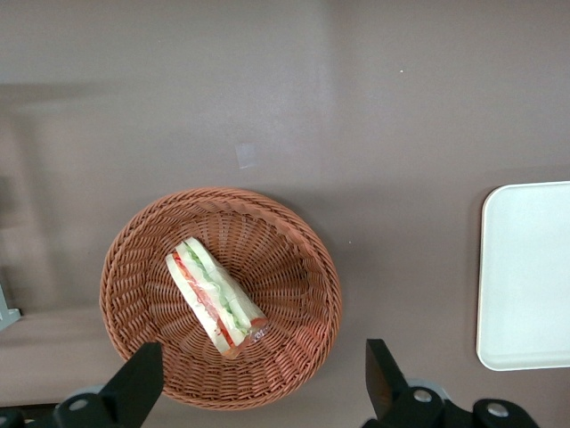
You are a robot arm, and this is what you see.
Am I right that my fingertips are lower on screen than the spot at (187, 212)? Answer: yes
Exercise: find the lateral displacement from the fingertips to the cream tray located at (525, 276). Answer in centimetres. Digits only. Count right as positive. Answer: 33.4
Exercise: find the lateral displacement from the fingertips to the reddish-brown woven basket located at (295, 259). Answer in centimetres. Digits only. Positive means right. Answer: 2.4
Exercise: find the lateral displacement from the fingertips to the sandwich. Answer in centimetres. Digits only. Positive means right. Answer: -6.7
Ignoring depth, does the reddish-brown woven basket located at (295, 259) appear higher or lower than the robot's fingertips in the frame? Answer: higher
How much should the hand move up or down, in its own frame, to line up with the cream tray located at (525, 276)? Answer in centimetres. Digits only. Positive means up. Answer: -7.5
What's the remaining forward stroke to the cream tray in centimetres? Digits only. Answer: 28.9
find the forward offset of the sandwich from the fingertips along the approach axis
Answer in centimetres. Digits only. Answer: 21.1
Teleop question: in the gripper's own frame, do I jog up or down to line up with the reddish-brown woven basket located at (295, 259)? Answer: down
